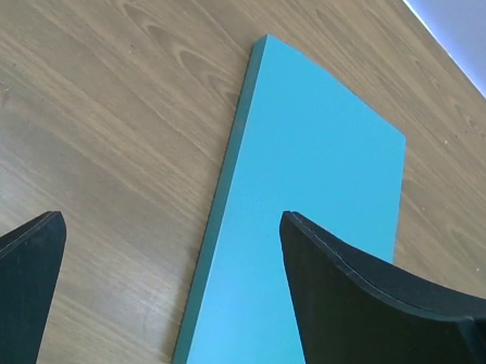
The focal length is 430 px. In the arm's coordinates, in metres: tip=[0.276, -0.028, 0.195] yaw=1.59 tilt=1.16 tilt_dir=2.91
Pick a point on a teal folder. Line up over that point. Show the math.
Teal folder: at (312, 153)
Where the gripper would land: (58, 245)
Offset right in the image: about 0.238 m
Offset up in the image: about 0.092 m
Image right, in the arm's axes = (cos(yaw), sin(yaw)) = (cos(1.59), sin(1.59)) = (-0.019, 1.000)
Image up, in the arm's axes = (-sin(yaw), cos(yaw)) = (-1.000, -0.019)
Move = offset right * image right + offset up * image up = 0.238 * (-0.019, 1.000) + 0.092 * (-1.000, -0.019) = (-0.097, 0.236) m
Goal = tip + move = (0.276, -0.028) + (-0.097, 0.236) = (0.179, 0.208) m
Length of the move = sqrt((-0.097)^2 + 0.236^2) = 0.255 m
Lined up already (within 0.02 m)? 0.255 >= 0.02, so no
